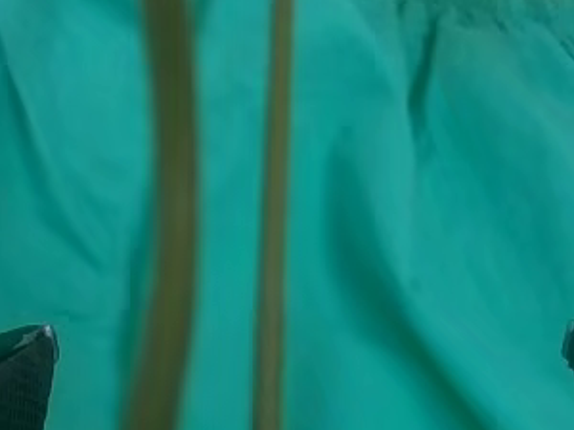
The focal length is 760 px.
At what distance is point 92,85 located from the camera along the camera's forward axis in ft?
0.61

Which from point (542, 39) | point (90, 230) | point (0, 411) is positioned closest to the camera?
point (0, 411)

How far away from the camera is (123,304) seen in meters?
0.16

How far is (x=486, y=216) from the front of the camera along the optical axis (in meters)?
0.21

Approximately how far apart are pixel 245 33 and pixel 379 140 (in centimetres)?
4.5

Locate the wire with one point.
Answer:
[276, 203]

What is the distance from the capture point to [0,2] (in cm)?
18.5

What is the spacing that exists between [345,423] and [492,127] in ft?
0.34

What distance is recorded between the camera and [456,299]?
0.619ft

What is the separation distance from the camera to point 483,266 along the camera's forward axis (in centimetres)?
19.7

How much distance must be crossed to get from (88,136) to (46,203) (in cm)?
2.1

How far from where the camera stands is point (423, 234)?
0.654 feet

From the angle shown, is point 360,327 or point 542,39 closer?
point 360,327

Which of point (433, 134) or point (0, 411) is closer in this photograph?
point (0, 411)

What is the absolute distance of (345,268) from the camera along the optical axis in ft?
0.60

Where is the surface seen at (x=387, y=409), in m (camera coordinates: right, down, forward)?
(0.023, 0.044, 0.169)

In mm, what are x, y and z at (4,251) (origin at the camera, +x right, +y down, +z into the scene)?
(-61, 8, 161)

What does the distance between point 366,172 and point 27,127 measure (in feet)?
0.27
